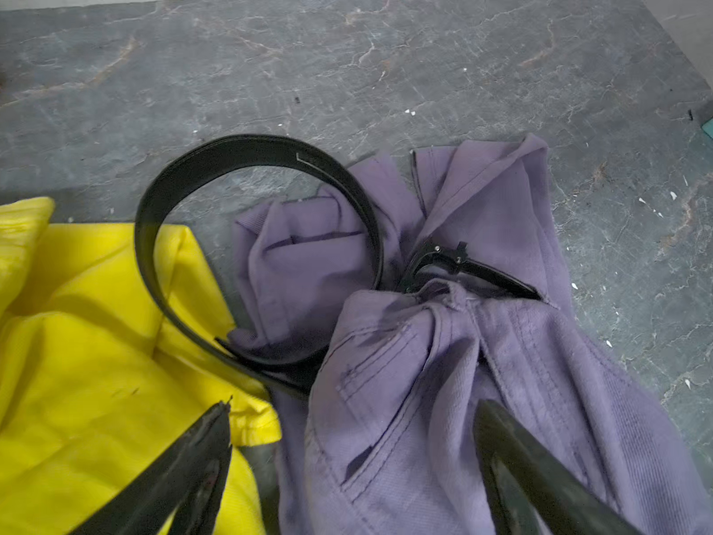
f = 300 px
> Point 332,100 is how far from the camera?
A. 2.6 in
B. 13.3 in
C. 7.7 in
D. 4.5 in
B.
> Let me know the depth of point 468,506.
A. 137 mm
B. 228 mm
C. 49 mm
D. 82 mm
A.
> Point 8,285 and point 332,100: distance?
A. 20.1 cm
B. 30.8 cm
B.
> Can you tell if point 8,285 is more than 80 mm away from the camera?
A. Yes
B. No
A.
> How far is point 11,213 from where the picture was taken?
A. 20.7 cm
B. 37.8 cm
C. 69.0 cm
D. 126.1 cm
A.
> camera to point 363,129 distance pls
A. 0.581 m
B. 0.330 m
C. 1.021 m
B.
